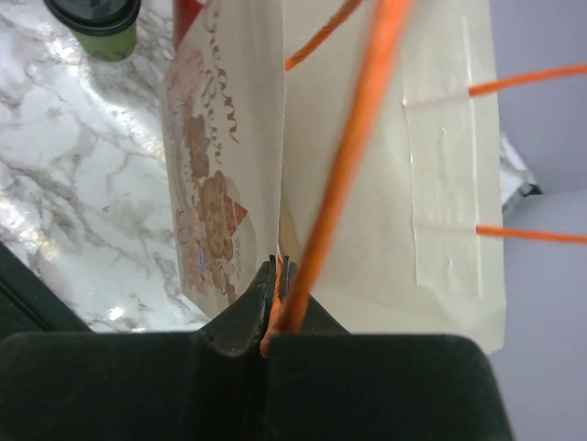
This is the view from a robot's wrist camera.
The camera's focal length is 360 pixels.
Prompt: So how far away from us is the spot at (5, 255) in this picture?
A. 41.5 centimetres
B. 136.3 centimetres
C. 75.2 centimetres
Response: A.

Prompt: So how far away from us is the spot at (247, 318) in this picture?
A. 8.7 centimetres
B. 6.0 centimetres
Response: A.

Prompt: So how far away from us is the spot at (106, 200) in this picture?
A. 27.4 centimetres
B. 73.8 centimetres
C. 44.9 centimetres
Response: C.

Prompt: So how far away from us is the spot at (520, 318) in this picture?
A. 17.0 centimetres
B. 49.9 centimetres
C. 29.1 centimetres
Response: B.

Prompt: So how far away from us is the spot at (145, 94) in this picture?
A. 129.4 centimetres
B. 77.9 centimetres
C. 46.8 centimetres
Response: C.

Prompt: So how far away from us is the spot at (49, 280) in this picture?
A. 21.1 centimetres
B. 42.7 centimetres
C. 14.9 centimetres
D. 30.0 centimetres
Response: B.

